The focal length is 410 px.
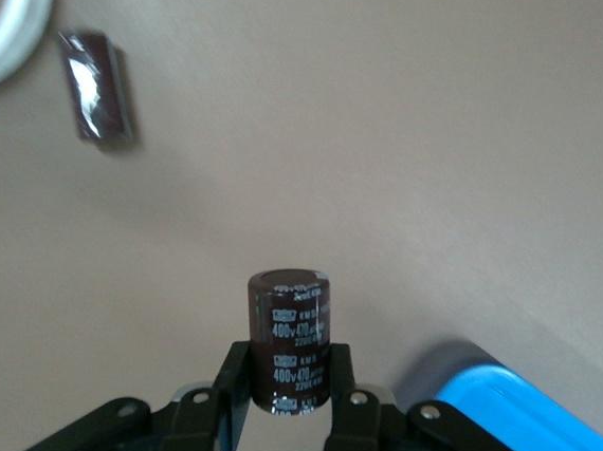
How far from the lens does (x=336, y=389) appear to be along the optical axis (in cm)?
12.6

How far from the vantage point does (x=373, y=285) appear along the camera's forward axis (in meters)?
0.307

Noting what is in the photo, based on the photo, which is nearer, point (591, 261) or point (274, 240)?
point (274, 240)

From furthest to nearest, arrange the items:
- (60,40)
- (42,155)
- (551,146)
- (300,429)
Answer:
(300,429) → (551,146) → (42,155) → (60,40)

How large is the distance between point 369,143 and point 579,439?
0.925 feet

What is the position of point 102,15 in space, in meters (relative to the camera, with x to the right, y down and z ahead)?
(-0.127, -0.134, 0.264)

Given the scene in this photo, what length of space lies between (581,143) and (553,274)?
0.103 metres

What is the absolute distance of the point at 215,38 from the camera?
0.270m

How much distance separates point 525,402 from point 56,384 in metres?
0.349

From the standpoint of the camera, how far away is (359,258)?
0.302 metres

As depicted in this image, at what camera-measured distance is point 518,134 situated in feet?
0.967

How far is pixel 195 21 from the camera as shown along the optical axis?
268 mm

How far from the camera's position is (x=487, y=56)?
0.930 feet

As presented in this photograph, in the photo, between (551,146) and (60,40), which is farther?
(551,146)

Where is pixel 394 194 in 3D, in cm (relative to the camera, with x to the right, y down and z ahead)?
(6.7, -2.2, 29.6)

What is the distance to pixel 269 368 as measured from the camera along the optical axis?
0.139 meters

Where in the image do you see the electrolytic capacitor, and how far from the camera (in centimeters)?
(289, 340), 13.5 centimeters

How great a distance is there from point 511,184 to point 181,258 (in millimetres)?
248
